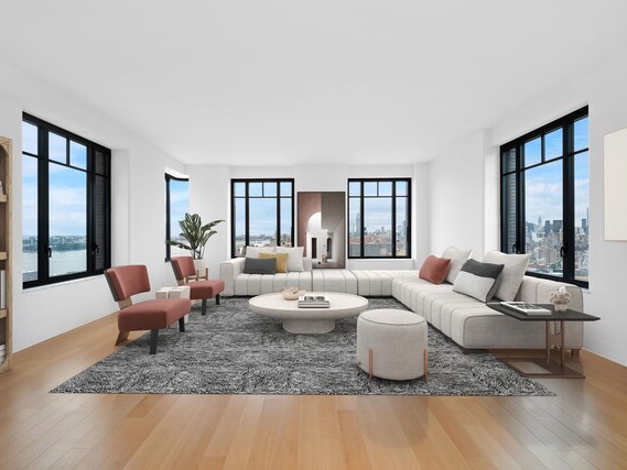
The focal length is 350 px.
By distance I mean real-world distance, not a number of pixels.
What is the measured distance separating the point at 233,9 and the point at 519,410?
336cm

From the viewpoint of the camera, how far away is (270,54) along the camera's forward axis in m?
3.07

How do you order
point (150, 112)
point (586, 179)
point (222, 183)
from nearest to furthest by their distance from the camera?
point (586, 179) → point (150, 112) → point (222, 183)

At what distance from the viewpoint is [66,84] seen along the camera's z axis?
143 inches

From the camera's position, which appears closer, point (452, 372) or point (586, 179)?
point (452, 372)

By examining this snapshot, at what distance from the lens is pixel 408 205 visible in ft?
27.5

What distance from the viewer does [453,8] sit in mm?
2476

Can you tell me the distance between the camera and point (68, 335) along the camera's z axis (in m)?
3.99

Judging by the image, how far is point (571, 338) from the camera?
334 centimetres

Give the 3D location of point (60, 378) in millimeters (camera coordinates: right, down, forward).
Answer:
(-2069, 1168, 2791)

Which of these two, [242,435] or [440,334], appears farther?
[440,334]

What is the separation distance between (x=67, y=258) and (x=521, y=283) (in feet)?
18.2

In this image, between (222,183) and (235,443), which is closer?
(235,443)

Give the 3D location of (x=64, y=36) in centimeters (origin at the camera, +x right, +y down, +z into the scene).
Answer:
(-200, -159, 275)

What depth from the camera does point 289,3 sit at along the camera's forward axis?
2.40 m

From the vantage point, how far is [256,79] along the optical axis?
357 cm

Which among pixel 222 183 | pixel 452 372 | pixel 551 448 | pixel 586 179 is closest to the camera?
pixel 551 448

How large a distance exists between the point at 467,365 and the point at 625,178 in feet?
6.94

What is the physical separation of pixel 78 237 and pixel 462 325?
494cm

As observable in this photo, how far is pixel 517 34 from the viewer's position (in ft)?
9.23

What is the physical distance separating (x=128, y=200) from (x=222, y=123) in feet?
6.44

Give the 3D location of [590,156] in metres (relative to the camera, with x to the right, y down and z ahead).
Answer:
(2.74, -0.78, 3.55)

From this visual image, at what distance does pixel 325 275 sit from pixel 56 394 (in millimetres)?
4492
